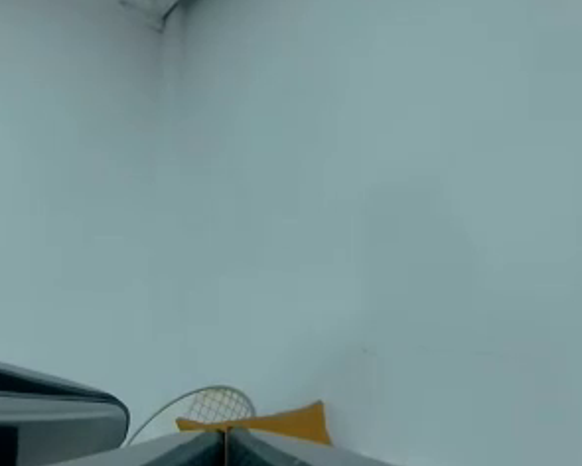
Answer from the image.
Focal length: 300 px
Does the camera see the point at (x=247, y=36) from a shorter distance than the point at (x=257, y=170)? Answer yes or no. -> No.
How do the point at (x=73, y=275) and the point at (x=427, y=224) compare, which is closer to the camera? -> The point at (x=427, y=224).
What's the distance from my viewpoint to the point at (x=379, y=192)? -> Roughly 82.0 centimeters.
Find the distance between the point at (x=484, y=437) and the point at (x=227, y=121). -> Roughly 132.0 centimeters.
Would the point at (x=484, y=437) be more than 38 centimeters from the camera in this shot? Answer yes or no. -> Yes.
